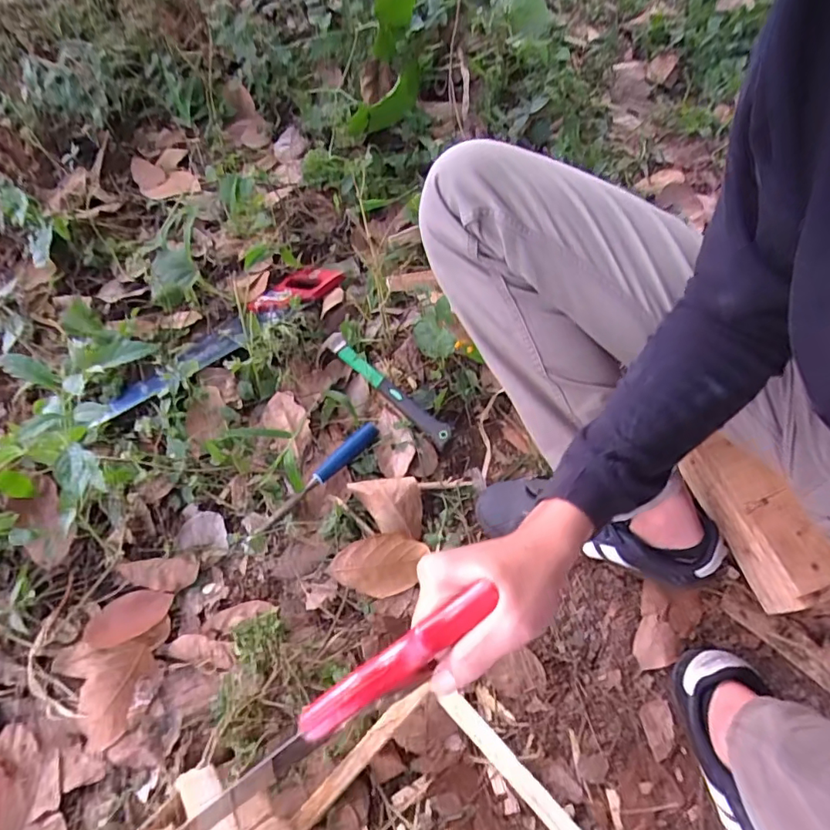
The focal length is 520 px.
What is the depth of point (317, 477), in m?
0.685
